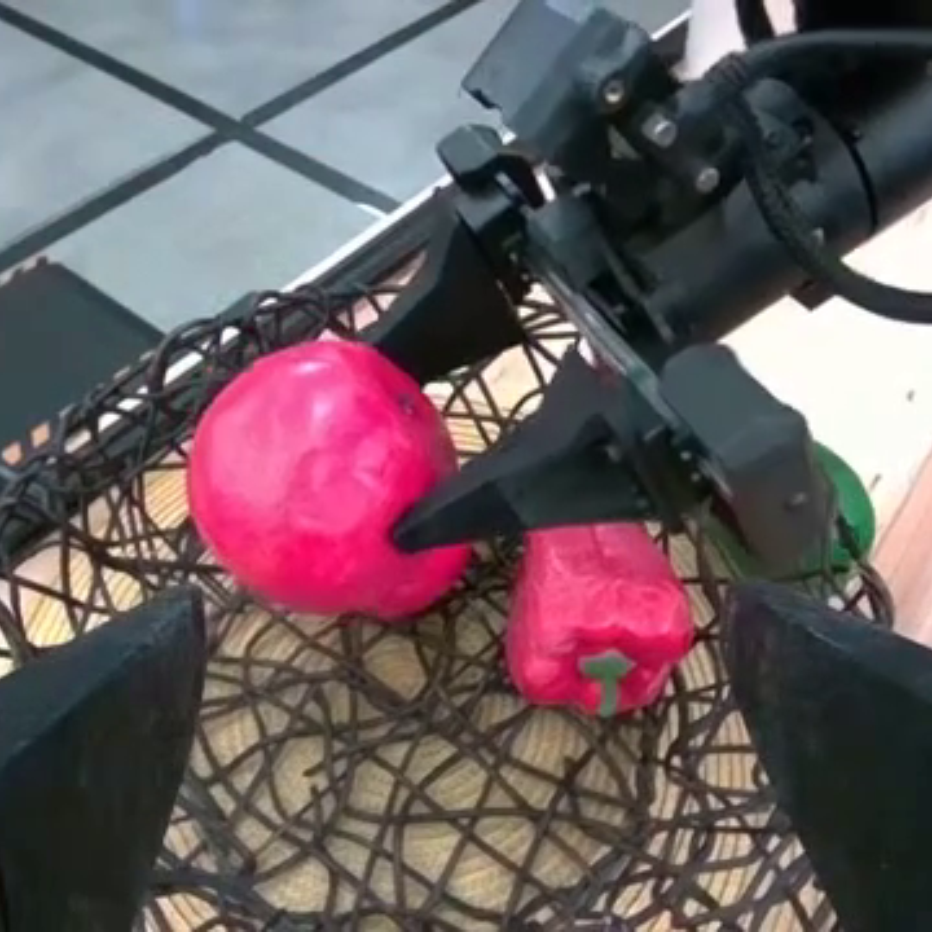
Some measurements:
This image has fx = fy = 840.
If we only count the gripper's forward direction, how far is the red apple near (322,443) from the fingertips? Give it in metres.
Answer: Still 0.128 m.
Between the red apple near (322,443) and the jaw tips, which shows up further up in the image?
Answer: The red apple near (322,443) is further up in the image.
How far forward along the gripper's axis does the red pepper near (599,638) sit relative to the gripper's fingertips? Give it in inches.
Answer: 6.8 in.
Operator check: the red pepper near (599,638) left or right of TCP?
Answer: Right for the red pepper near (599,638).
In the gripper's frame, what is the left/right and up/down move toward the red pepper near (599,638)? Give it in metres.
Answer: It's 0.067 m right and 0.106 m down.
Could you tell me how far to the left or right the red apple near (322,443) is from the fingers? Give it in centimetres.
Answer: 2.9 cm left, roughly.
